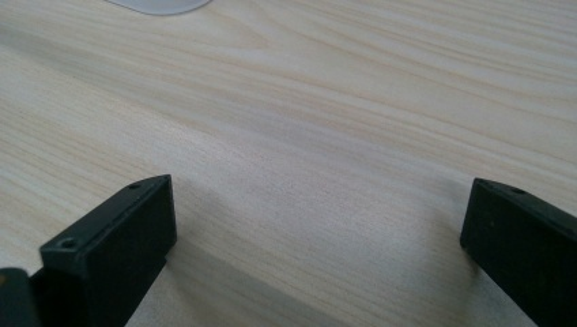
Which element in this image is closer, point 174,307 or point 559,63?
point 174,307

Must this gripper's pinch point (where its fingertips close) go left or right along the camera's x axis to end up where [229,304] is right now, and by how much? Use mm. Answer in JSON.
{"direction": "left", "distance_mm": 27}

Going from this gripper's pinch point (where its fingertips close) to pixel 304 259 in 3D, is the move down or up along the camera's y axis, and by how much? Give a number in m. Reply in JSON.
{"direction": "down", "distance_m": 0.025}

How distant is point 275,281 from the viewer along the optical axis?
0.307 ft

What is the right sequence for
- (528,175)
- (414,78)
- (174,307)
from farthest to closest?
(414,78) > (528,175) > (174,307)

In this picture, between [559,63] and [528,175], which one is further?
[559,63]

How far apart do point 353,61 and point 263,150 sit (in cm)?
6.0

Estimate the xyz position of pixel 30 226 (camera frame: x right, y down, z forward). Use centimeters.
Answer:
(-9.0, 2.2, 10.2)

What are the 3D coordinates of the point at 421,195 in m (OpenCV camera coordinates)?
(0.048, 0.012, 0.106)

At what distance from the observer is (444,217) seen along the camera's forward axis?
10.3cm

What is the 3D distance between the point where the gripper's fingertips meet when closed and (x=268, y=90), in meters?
0.044

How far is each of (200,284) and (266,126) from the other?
0.204ft

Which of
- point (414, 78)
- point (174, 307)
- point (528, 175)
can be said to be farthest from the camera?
point (414, 78)

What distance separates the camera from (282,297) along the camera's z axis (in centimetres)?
9.2

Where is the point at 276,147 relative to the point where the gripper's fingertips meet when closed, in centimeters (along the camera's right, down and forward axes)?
(-1.3, -1.2, 0.3)

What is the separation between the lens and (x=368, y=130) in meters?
0.118

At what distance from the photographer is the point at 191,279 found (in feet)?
0.308

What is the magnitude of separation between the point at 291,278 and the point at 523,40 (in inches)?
6.13

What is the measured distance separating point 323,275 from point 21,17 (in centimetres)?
19.0

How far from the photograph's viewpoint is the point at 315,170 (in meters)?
0.111

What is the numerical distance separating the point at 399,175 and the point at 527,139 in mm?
56

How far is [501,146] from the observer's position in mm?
116

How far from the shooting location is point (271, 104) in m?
0.124

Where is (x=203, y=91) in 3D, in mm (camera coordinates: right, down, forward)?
(-36, -31, 127)

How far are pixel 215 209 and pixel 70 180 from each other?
57mm

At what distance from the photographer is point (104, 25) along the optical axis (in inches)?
5.73

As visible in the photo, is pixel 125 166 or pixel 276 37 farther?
pixel 276 37
